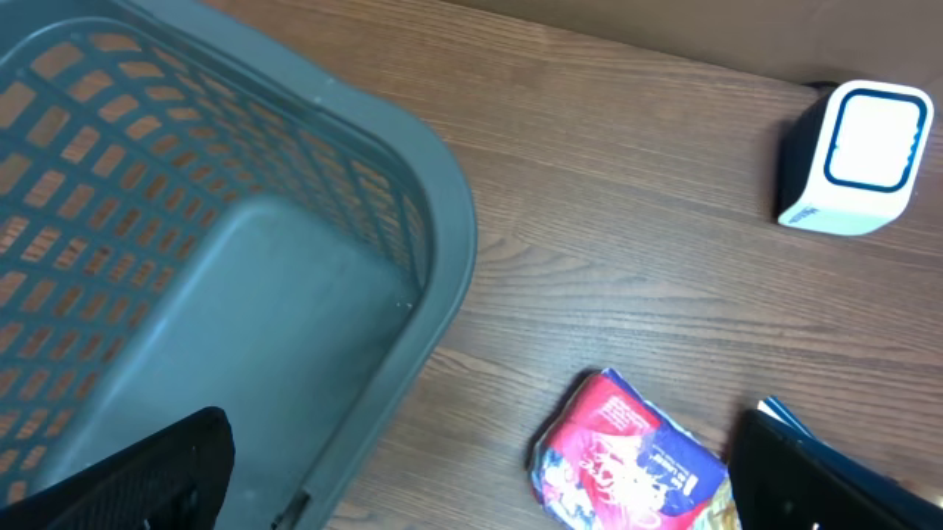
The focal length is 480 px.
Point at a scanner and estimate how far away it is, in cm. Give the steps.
Location: (853, 159)
Endpoints: (837, 234), (865, 81)
Apparent size = √((865 − 837)² + (234 − 81)²) = 156 px
Physical size ≈ 14.3 cm
Distance = focal length × physical size ÷ apparent size = 480 × 14.3 ÷ 156 = 44.0 cm
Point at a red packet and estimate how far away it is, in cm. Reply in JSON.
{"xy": [634, 464], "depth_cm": 38.8}
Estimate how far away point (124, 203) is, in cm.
36.6
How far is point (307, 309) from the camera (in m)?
0.46
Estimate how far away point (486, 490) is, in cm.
44.4
